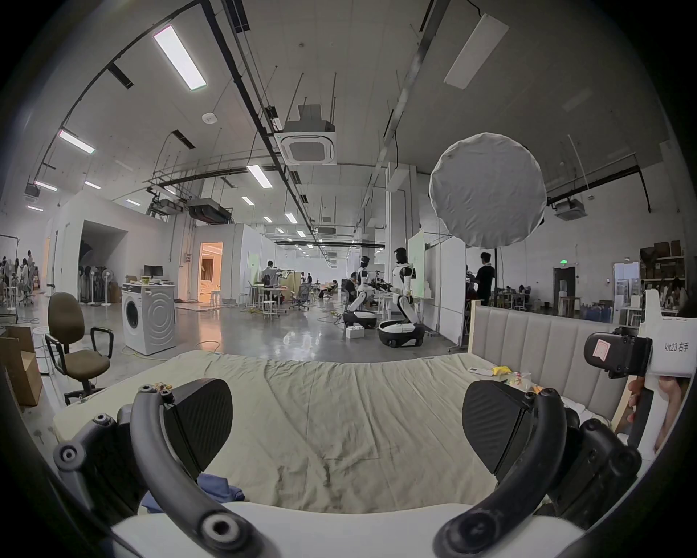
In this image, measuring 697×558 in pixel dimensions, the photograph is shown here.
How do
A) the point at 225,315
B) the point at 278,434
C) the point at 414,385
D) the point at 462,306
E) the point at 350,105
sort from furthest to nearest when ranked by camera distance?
the point at 225,315 > the point at 350,105 > the point at 462,306 > the point at 414,385 > the point at 278,434

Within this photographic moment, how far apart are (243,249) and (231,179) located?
2.76 m

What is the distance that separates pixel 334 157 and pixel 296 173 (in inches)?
174.86

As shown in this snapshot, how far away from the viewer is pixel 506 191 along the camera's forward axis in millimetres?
988

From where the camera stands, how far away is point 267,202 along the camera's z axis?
7498 millimetres

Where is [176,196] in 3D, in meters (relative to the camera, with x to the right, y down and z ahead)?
(-5.909, -2.849, 5.072)

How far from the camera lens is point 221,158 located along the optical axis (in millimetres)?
5239

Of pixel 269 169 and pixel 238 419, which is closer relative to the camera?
pixel 238 419

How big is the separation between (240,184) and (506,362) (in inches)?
343.77

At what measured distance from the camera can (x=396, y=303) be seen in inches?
127.81

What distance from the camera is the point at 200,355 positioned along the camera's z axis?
41.18 inches

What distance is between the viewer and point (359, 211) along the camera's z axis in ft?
26.77

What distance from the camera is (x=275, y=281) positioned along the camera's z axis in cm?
633.9

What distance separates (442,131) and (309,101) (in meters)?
3.46

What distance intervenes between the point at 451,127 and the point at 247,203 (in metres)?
7.57

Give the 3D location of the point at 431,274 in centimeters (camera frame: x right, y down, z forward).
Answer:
(174.6, -12.2, 413.2)

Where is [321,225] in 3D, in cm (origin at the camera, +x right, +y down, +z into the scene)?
(-111.3, -224.4, 828.1)

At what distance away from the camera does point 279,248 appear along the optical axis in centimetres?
794.0

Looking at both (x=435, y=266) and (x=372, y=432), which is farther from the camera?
(x=435, y=266)

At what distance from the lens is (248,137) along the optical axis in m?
4.58

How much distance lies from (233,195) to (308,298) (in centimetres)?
501.4

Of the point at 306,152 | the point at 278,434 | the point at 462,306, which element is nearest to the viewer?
the point at 278,434

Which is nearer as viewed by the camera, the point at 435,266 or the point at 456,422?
the point at 456,422
